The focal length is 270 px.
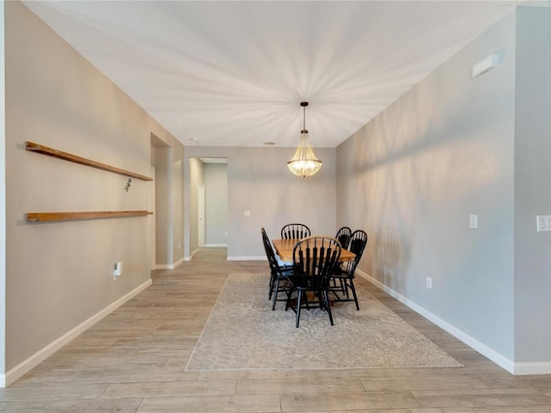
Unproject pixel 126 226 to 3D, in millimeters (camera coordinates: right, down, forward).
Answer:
(-1898, 253, 3335)

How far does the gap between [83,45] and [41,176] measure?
1226mm

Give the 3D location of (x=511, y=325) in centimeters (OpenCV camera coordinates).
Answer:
(168, 84, 194)

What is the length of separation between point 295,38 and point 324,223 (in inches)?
177

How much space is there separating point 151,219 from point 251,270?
6.54 feet

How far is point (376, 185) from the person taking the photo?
4.09m

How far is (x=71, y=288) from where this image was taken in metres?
2.32

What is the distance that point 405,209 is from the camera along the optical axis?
329cm

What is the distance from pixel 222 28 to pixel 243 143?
372 cm

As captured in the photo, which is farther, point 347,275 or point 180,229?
point 180,229

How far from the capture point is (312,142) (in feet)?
18.9

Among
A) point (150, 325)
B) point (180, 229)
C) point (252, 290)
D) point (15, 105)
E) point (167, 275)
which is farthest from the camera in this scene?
point (180, 229)

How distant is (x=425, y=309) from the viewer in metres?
2.89

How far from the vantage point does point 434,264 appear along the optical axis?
276cm

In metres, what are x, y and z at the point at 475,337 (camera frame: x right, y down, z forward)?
(1.65, 1.08, 2.23)

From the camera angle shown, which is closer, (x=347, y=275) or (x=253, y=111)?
(x=347, y=275)

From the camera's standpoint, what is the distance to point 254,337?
240cm

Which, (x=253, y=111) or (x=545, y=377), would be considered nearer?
(x=545, y=377)

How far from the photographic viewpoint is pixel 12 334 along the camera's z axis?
5.72ft

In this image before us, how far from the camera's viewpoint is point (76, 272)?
2.39 m

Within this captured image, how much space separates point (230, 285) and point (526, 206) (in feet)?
11.3

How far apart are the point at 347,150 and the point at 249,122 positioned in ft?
7.16

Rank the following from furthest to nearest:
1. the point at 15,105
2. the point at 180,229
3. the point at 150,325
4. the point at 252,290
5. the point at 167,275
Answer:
the point at 180,229 > the point at 167,275 > the point at 252,290 > the point at 150,325 > the point at 15,105
